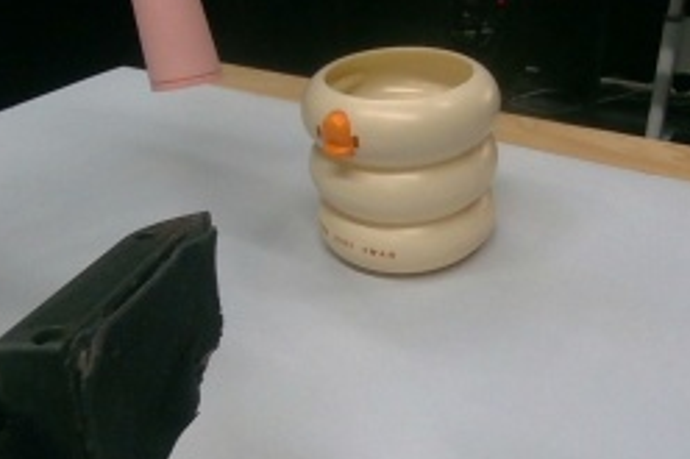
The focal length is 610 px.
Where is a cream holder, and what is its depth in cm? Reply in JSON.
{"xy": [402, 104], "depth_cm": 28.0}
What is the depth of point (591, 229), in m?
0.36
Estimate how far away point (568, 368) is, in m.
0.27
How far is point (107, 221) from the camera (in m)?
0.39
